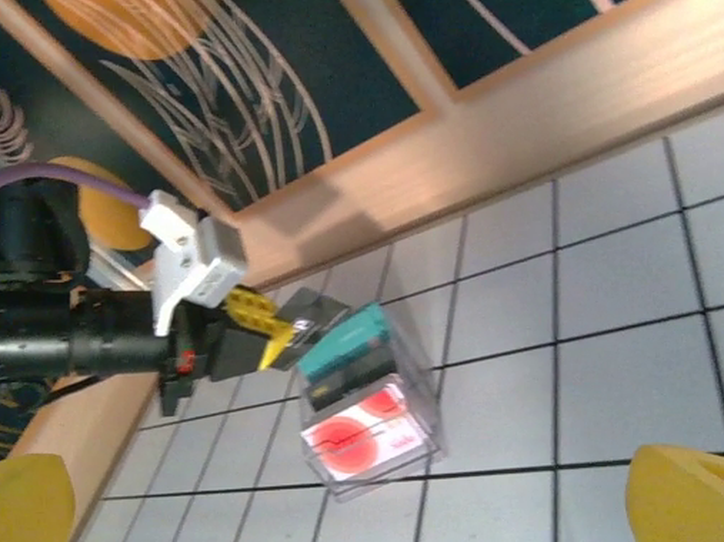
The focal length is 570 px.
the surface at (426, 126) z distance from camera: 23.6 in.
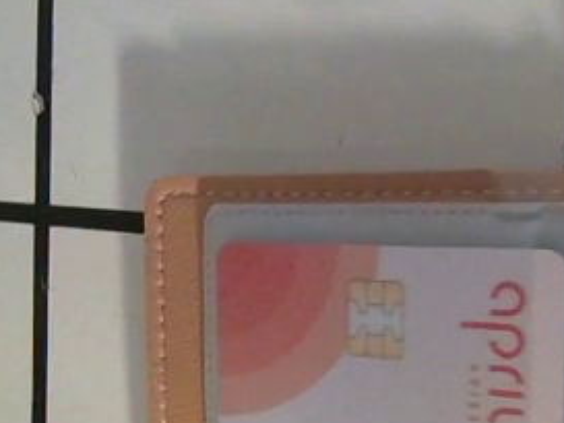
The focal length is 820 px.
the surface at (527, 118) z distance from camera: 4.5 in.
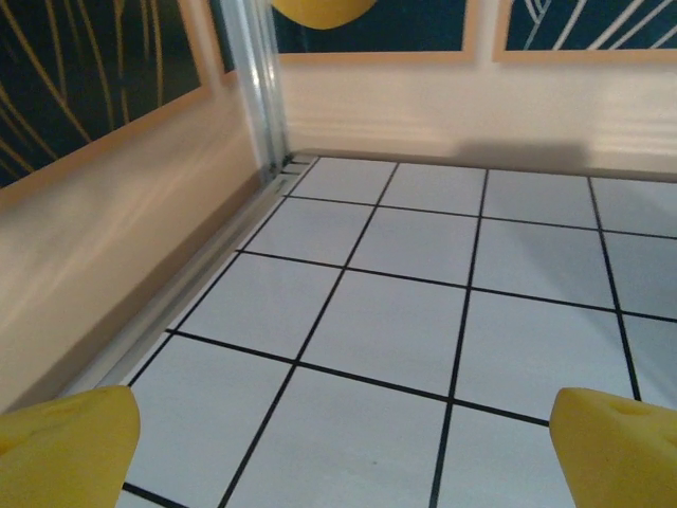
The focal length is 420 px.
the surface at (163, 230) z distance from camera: 16.3 in.
